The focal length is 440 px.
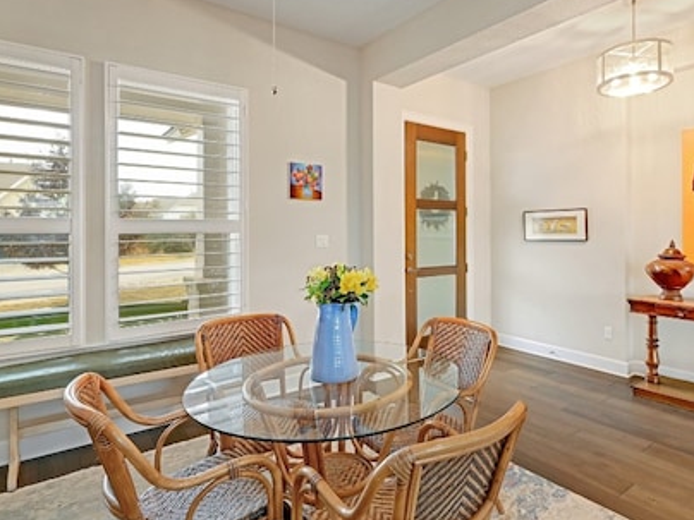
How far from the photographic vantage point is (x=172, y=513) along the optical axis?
1.60 meters

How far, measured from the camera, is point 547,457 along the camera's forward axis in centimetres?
262

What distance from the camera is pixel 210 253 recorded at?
3499 millimetres

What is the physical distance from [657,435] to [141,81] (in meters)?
4.20

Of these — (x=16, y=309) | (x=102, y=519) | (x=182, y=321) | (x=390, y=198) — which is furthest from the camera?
(x=390, y=198)

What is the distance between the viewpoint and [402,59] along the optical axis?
3480 millimetres

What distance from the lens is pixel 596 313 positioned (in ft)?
13.3

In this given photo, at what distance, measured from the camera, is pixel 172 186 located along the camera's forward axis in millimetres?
3284

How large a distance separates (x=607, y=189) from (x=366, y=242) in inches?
91.8

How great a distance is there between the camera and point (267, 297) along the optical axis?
12.2ft

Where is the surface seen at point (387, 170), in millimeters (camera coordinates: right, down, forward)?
(397, -842, 4021)

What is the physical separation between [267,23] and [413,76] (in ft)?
4.18

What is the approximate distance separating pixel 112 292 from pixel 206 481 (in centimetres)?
208

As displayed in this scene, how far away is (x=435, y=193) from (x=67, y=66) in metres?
3.31

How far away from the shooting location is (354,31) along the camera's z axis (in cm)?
367

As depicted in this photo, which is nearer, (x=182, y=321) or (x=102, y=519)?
(x=102, y=519)

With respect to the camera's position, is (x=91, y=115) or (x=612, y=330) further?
(x=612, y=330)

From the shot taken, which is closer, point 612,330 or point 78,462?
point 78,462

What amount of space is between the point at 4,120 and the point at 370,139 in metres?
2.52

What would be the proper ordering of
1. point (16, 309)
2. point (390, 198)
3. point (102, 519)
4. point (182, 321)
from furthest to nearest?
point (390, 198) → point (182, 321) → point (16, 309) → point (102, 519)

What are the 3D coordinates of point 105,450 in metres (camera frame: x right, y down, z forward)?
(-0.63, 0.50, 1.30)

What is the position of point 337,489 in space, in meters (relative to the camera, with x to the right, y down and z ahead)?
(-0.02, 0.90, 1.82)

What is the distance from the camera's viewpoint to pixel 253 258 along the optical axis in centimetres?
364
